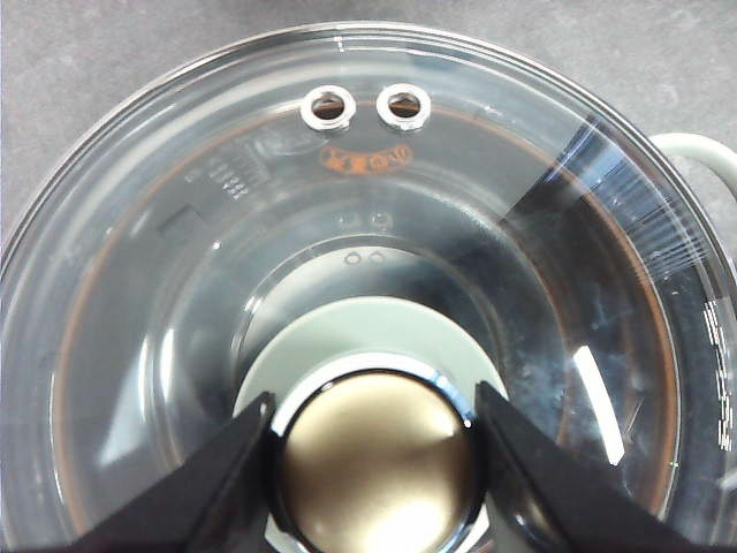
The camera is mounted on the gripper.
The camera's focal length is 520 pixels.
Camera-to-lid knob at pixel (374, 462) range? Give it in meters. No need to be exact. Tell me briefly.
The lid knob at pixel (374, 462) sits about 0.10 metres away.
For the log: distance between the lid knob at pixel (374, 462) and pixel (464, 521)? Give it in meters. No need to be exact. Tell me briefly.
That's roughly 0.02 metres.
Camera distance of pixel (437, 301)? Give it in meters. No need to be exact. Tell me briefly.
Somewhere near 0.26 metres.
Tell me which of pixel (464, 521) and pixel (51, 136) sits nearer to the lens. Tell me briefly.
It's pixel (464, 521).
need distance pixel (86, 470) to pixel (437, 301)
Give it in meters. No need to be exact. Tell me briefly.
I'd say 0.16 metres.
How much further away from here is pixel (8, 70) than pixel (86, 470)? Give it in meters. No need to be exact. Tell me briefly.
0.13 metres.
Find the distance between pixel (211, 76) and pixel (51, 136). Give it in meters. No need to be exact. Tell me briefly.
It comes to 0.20 metres.
